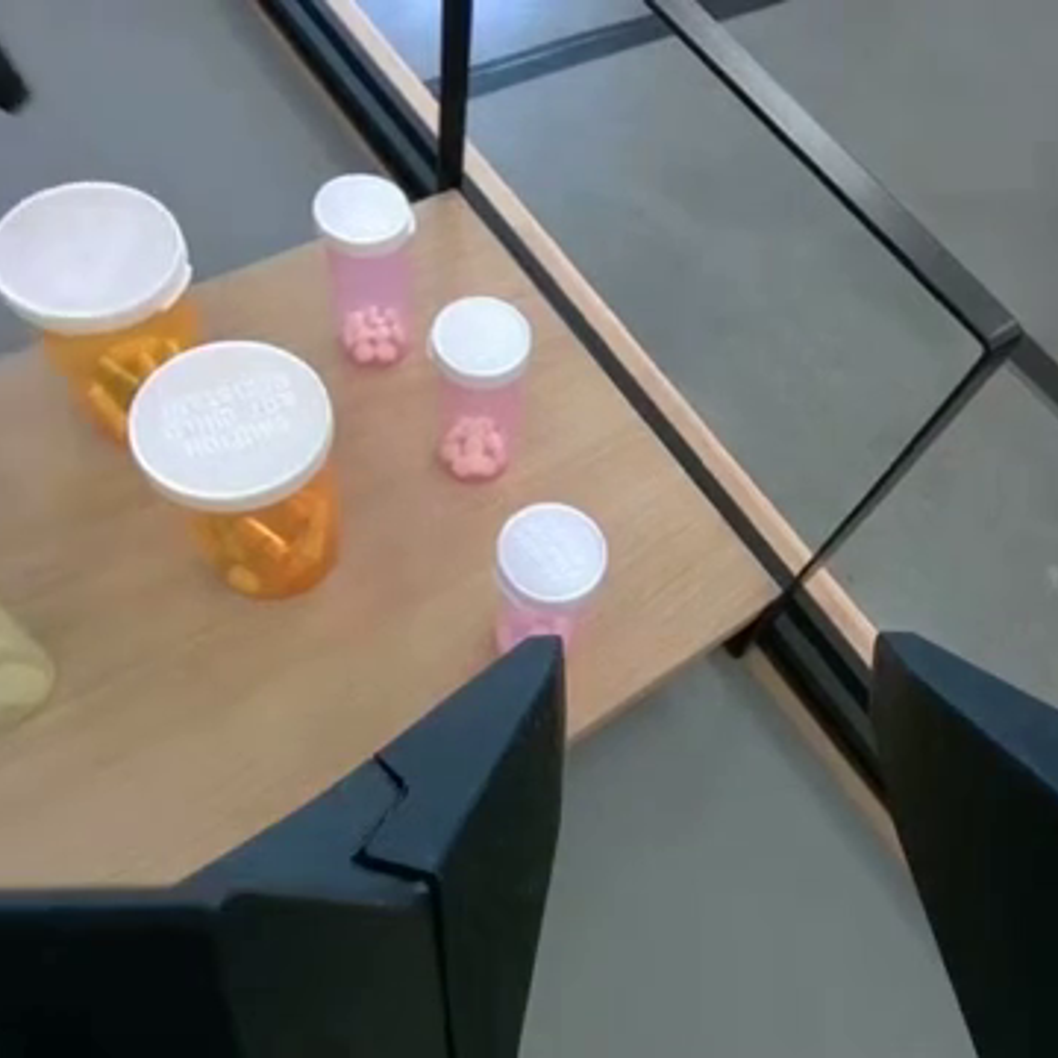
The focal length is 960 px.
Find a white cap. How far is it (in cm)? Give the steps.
Position in the image: (233, 415)
Edges: (130, 427), (330, 427)
Span in the image = 330 - 130 = 200 px
Physical span ≈ 4.4 cm
Depth = focal length · physical span / span in the image = 960 · 4.4 / 200 = 21.1 cm
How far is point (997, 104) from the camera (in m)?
2.00
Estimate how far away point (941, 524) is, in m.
1.46
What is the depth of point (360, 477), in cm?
29.5
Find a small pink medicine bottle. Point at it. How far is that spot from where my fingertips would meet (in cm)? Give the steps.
Where the fingertips would meet: at (734, 694), depth ≈ 10.9 cm
Small pink medicine bottle: at (365, 216), depth ≈ 26.5 cm
Forward = object depth - fingertip depth = 26.5 - 10.9 = 15.6 cm
Right of the fingertips ≈ -8.7 cm
Down from the fingertips ≈ -10.6 cm
Straight-line distance = √(forward² + right² + down²) = √(15.6² + (-8.7)² + (-10.6)²) = 20.8 cm
